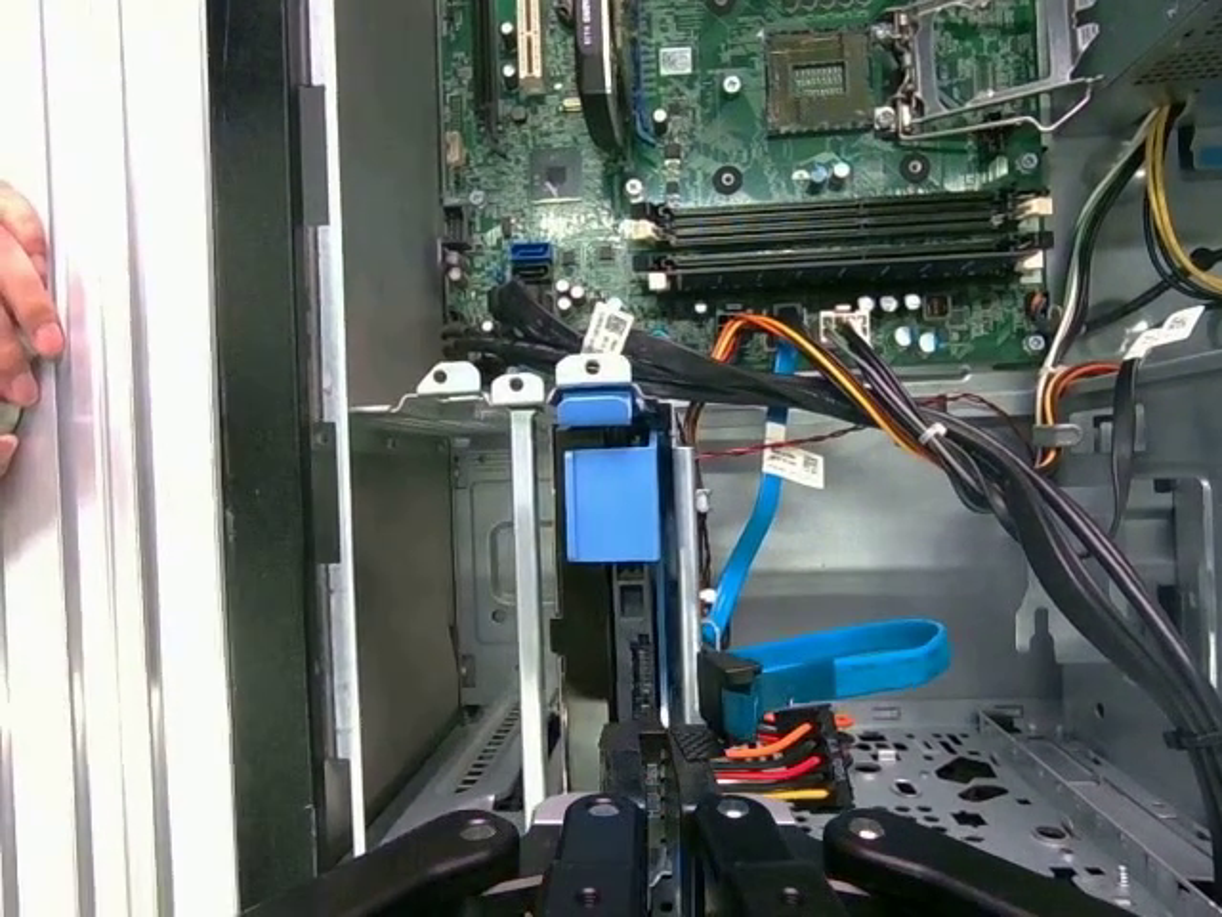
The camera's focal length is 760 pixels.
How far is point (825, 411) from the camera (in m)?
0.26
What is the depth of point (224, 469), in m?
0.17
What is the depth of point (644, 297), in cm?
31.6
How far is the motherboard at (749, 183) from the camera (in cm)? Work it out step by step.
True size ≈ 24.7 cm
Endpoints: (443, 183), (1045, 183)
Size in the image = 1045 - 443 = 602 px
Depth = focal length * true size / size in the image = 760 * 24.7 / 602 = 31.2 cm
